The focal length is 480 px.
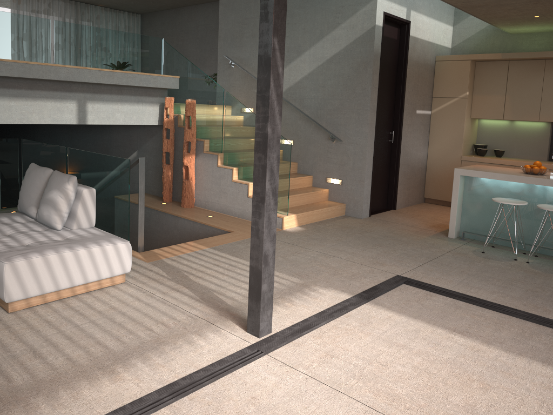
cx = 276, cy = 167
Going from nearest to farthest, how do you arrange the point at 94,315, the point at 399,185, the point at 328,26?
the point at 94,315, the point at 328,26, the point at 399,185

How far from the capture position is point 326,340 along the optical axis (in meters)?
3.28

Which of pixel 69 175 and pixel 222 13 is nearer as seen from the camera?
pixel 69 175

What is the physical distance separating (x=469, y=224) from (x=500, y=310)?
7.79 ft

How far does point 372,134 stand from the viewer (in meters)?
6.93

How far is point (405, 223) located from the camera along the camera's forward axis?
267 inches

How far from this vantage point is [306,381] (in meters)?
2.77

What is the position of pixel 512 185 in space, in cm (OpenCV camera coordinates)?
(284, 22, 575)

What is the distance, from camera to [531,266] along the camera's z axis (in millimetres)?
5081

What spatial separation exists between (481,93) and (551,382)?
593 centimetres

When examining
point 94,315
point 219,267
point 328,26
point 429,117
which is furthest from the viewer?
point 429,117

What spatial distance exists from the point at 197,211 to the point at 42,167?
8.86 ft

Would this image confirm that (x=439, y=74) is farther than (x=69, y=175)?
Yes

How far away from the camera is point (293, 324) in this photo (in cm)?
345

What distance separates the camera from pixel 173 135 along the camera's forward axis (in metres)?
7.44

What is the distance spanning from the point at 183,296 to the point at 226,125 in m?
3.45

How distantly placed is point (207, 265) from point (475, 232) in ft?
11.5

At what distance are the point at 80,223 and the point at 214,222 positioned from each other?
2.28m

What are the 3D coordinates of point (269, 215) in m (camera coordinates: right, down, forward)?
(-0.04, 0.32, 3.15)

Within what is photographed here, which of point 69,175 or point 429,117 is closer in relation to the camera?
point 69,175

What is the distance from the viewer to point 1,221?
4.40 metres

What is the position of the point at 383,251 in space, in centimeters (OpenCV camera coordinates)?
(120, 95, 539)

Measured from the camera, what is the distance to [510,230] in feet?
19.0
